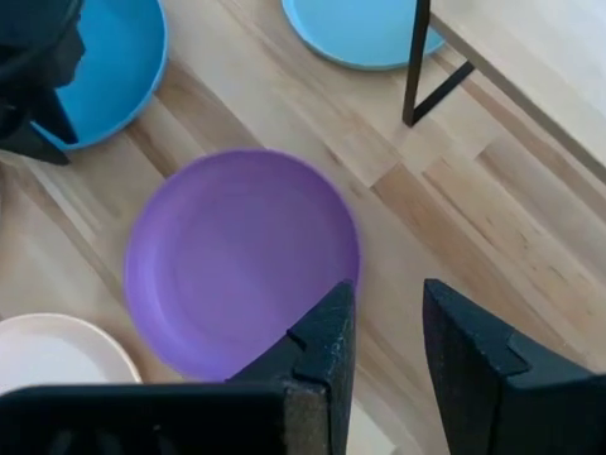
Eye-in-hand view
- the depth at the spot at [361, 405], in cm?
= 33.4
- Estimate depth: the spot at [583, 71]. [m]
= 0.215
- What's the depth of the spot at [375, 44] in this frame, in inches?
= 15.4
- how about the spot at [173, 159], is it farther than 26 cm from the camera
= Yes
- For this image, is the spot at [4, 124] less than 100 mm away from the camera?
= No
